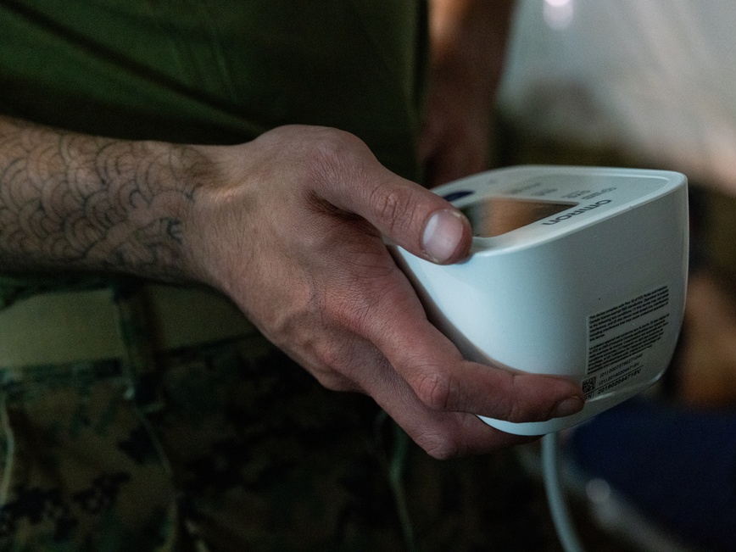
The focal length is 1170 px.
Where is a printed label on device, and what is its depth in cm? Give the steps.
Position in the image: (623, 339)
Endpoints: (583, 393), (665, 285)
Span in the image = √((665 - 583)² + (393 - 285)²) = 136 px
Physical span ≈ 5.2 cm
Distance from the camera = focal length × physical span / span in the image = 1170 × 5.2 / 136 = 44.7 cm
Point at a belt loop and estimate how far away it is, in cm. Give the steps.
Position in the image: (136, 344)
Endpoints: (125, 280), (147, 410)
Span in the image = √((147 - 125)² + (410 - 280)²) = 132 px
Physical span ≈ 6.2 cm
Distance from the camera = focal length × physical span / span in the image = 1170 × 6.2 / 132 = 55.0 cm
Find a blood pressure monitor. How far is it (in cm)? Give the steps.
Position in the image: (565, 278)
Endpoints: (410, 281), (685, 273)
Span in the image = √((685 - 410)² + (281 - 273)²) = 275 px
Physical span ≈ 10.4 cm
Distance from the camera = focal length × physical span / span in the image = 1170 × 10.4 / 275 = 44.2 cm
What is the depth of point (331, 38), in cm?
55.3
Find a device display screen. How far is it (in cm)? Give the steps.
Position in the image: (509, 214)
Endpoints: (468, 219), (577, 204)
Span in the image = √((577 - 468)² + (219 - 204)²) = 110 px
Physical span ≈ 4.4 cm
Distance from the camera = focal length × physical span / span in the image = 1170 × 4.4 / 110 = 46.8 cm
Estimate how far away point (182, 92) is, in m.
0.541
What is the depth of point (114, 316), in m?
0.545
